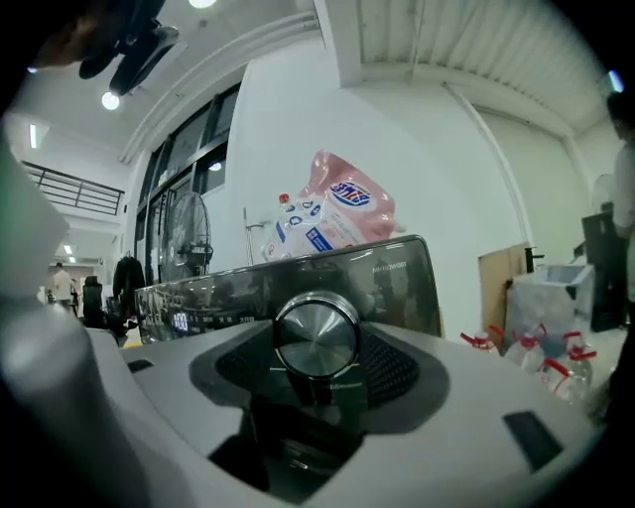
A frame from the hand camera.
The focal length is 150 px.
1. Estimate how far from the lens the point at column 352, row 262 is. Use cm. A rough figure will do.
It's about 12 cm away.
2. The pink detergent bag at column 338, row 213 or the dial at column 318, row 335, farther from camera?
The farther one is the pink detergent bag.
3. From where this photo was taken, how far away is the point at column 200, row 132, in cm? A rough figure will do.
186 cm, roughly.
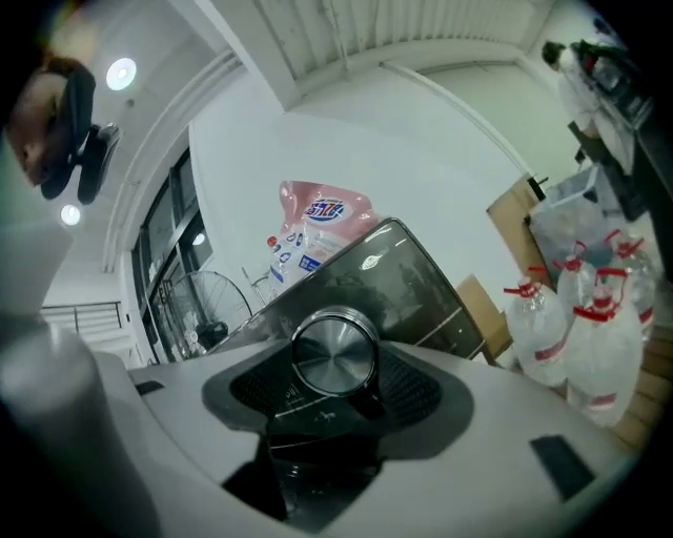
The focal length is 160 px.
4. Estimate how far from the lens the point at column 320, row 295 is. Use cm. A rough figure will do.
It's about 13 cm away.
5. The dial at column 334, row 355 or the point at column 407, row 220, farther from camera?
The farther one is the point at column 407, row 220.
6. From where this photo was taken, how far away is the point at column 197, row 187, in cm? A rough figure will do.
123 cm, roughly.
